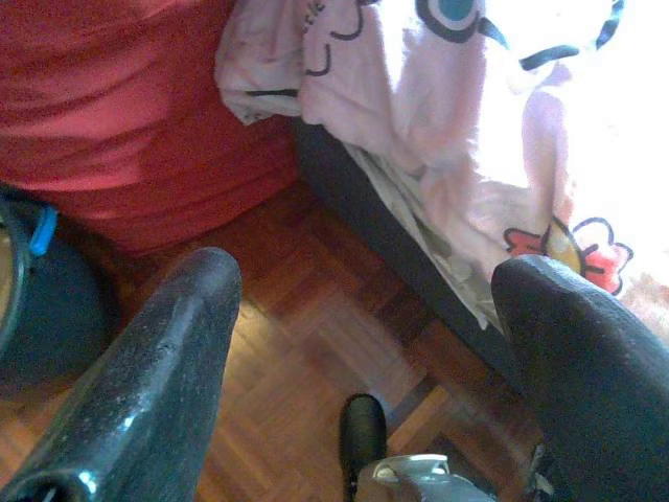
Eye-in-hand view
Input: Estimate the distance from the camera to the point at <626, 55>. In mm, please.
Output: 305 mm
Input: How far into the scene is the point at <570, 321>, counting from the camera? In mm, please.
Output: 73 mm
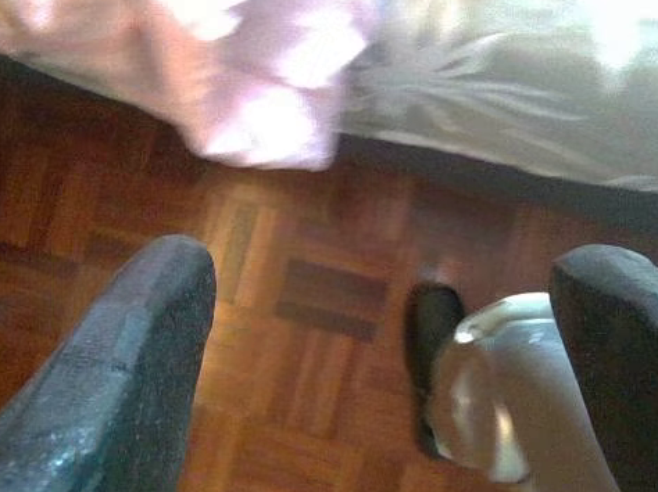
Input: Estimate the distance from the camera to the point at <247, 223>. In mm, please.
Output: 721 mm
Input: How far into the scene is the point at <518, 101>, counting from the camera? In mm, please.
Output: 300 mm
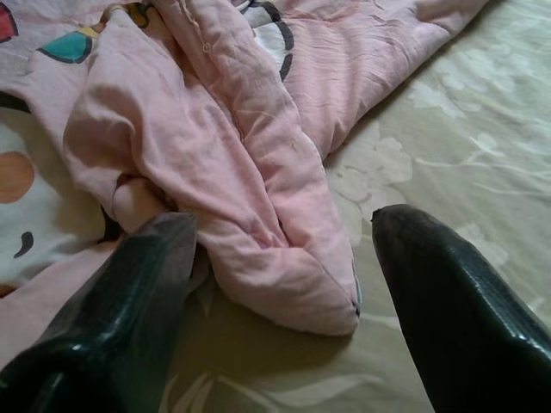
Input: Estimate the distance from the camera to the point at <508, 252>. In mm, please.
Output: 238 mm
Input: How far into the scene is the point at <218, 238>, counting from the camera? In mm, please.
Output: 185 mm
